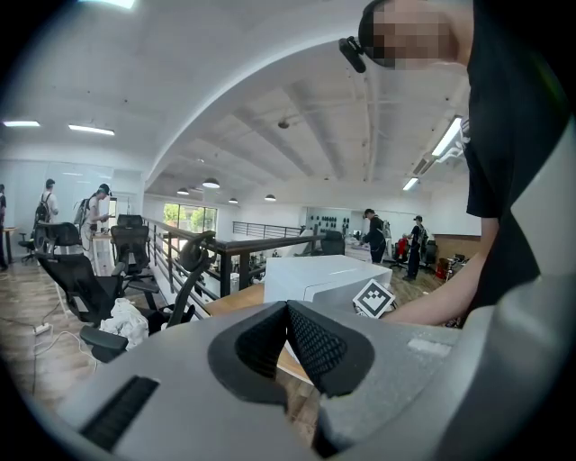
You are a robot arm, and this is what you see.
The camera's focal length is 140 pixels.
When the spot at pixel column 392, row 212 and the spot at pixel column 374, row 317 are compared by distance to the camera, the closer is the spot at pixel column 374, row 317.
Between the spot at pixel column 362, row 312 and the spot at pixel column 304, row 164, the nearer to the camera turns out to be the spot at pixel column 362, row 312.
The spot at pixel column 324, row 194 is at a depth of 5.49 meters.
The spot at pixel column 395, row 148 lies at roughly 2.75 meters from the camera.
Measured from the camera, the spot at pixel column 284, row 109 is 2.39 meters away.
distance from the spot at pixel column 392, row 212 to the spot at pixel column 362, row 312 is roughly 5.82 meters
